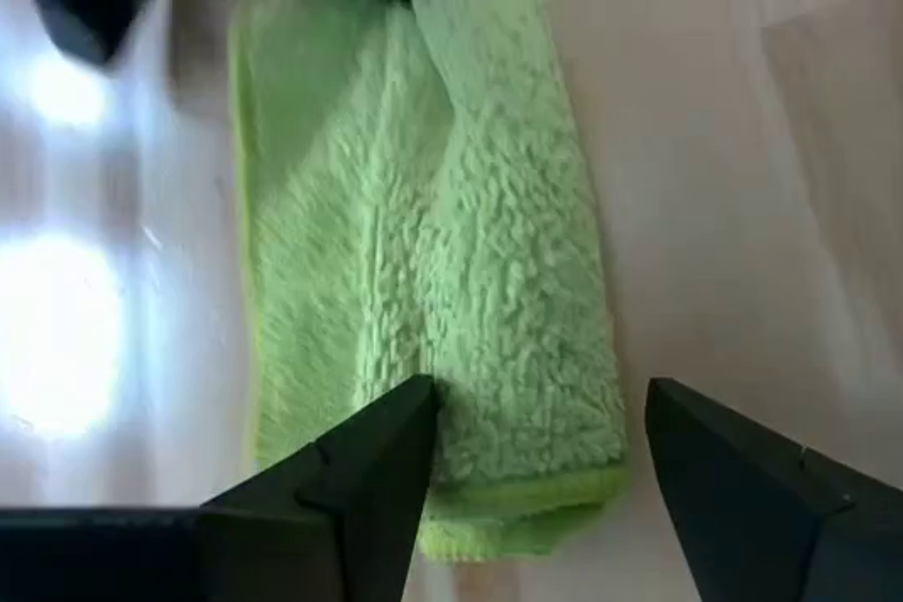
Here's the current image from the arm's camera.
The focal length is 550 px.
Query: Is the separation between the green cloth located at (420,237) and the tool tip below 1 inch? Answer yes or no.
Result: no
